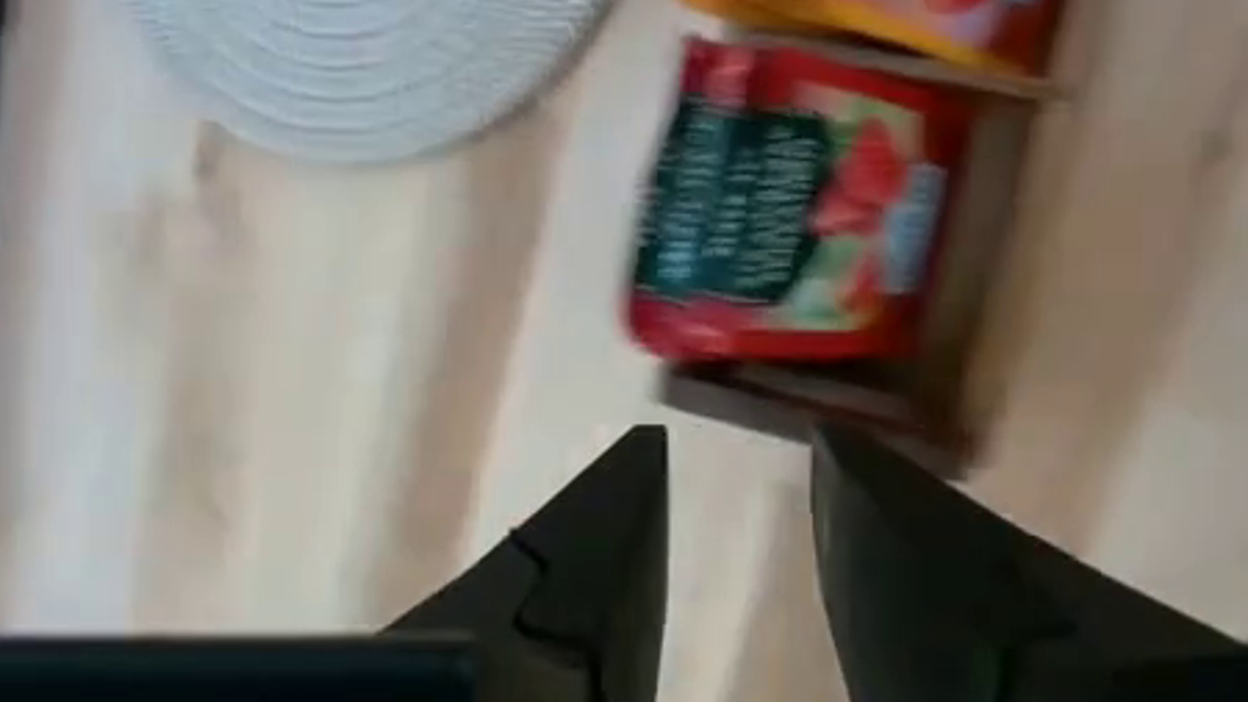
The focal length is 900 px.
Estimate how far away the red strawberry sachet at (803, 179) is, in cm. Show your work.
Physical size ≈ 6.5 cm
Edge pixels: (757, 358), (833, 63)
Apparent size = √((833 − 757)² + (358 − 63)²) = 305 px
Depth = focal length × physical size / apparent size = 900 × 6.5 / 305 = 19.2 cm
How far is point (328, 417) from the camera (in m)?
0.31
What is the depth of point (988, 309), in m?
0.24
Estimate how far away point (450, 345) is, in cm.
28.9
